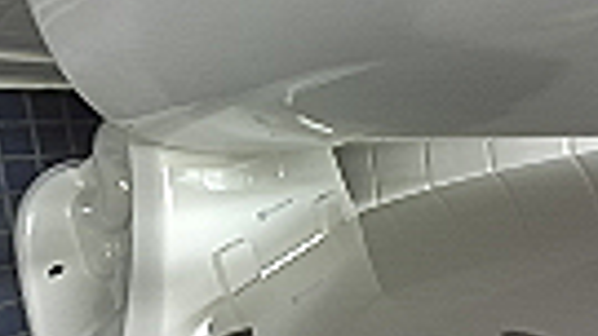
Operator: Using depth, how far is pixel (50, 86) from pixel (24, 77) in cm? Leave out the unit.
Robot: 4.7
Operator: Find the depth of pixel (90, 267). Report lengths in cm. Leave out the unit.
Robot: 60.1
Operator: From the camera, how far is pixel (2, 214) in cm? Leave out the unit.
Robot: 54.5
